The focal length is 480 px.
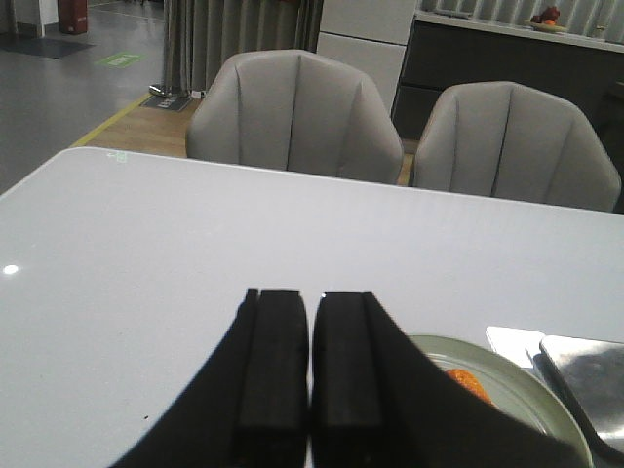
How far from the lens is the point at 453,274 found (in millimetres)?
654

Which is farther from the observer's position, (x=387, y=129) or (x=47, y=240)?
(x=387, y=129)

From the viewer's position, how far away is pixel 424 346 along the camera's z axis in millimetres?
481

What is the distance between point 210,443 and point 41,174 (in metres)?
0.786

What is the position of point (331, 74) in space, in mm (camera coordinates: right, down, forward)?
(43, -325, 1131)

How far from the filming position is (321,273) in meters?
0.611

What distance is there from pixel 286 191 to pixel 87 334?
422mm

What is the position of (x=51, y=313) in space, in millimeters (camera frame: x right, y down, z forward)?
(-261, 101, 481)

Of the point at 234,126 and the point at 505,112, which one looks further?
the point at 505,112

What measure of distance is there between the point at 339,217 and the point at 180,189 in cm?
25.8

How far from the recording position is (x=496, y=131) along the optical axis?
118.8 centimetres

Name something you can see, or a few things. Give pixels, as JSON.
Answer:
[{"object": "corn", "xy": [470, 382]}]

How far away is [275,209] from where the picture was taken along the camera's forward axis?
2.470 feet

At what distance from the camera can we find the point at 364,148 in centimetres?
110.3

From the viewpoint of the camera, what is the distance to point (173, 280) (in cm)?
55.5

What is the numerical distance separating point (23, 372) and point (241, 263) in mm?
259

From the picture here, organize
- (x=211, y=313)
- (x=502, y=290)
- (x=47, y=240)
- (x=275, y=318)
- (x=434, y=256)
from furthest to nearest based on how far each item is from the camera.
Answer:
1. (x=434, y=256)
2. (x=502, y=290)
3. (x=47, y=240)
4. (x=211, y=313)
5. (x=275, y=318)

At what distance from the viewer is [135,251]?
0.598 meters
